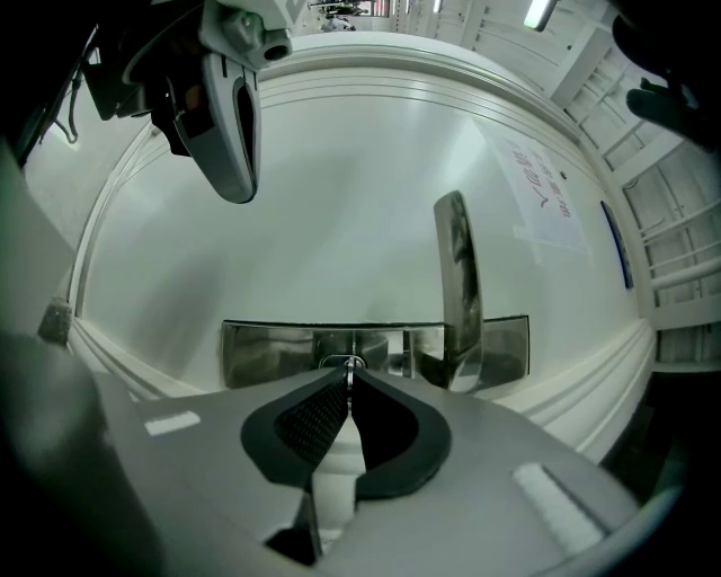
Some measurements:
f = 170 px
distance camera to the surface at (329, 322) (cm): 14.8
distance camera to the lever handle near (455, 282) (cm): 9.3
distance camera to the steel lock plate near (270, 352) (cm): 13.6
distance camera to the surface at (366, 287) (cm): 15.7
distance camera to the surface at (363, 255) (cm): 16.4
distance camera to the surface at (384, 384) (cm): 8.4
